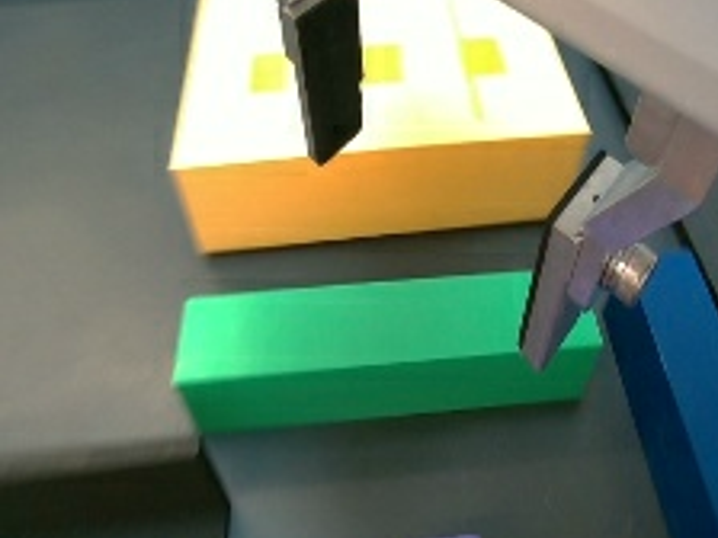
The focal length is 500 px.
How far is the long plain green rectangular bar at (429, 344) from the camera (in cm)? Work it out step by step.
Physical size ≈ 19.7 cm
Endpoints: (176, 368), (597, 329)
Size in the image = sqrt((597 - 176)^2 + (368 - 329)^2) = 423 px
Distance from the camera = focal length * physical size / size in the image = 500 * 19.7 / 423 = 23.3 cm
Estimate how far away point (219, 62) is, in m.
0.31
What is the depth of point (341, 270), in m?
0.30
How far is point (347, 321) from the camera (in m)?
0.24
